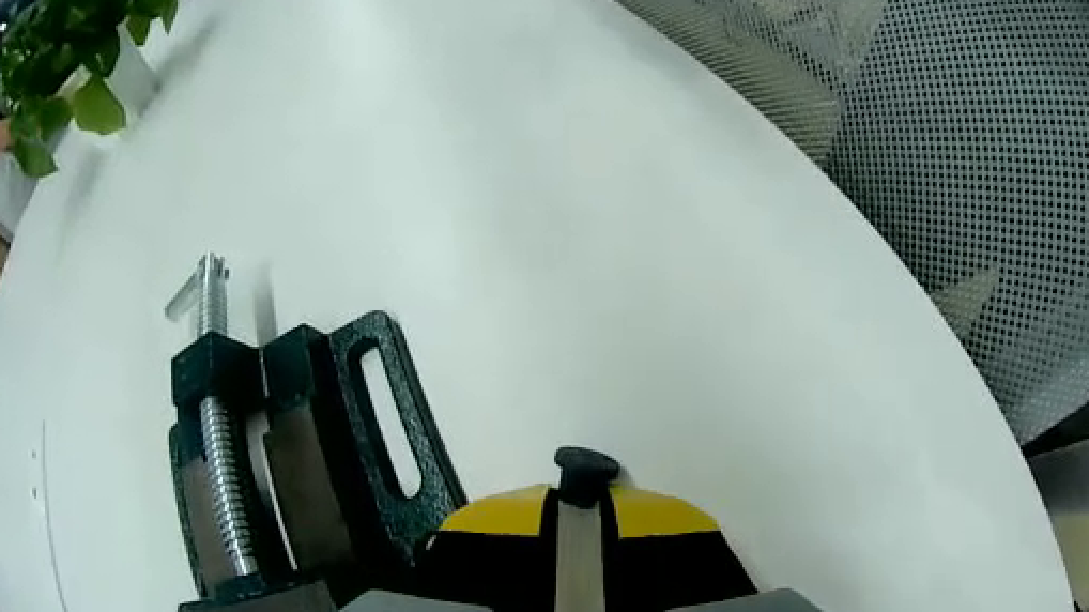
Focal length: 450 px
Prompt: open gripper how much for the small black rubber stopper @ (589, 471)?
[1] 14.7 cm
[2] 3.3 cm
[3] 1.5 cm
[4] 6.9 cm
Response: 3

